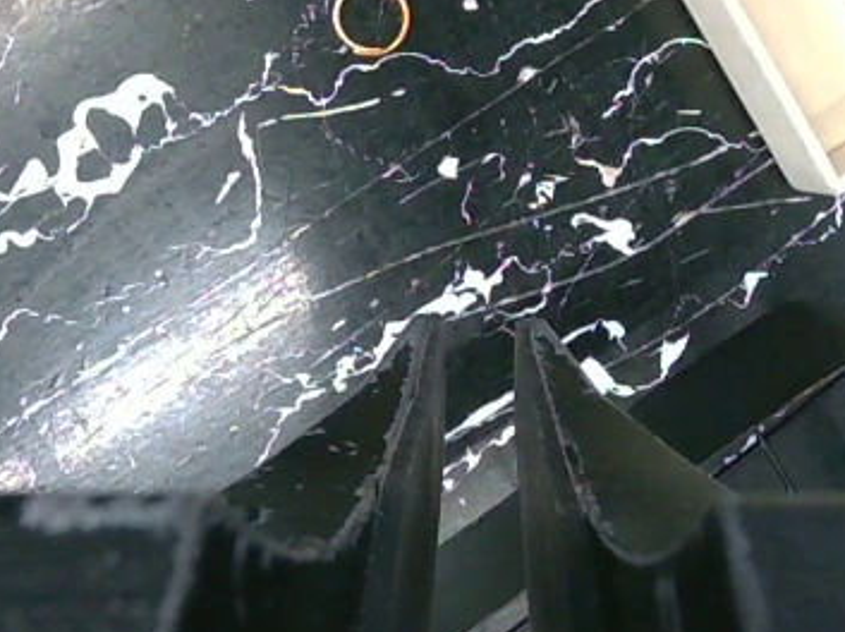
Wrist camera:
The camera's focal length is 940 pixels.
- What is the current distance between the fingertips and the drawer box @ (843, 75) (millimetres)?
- 188 mm
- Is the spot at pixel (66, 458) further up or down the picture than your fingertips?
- down
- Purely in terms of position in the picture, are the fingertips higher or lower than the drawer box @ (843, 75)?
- lower
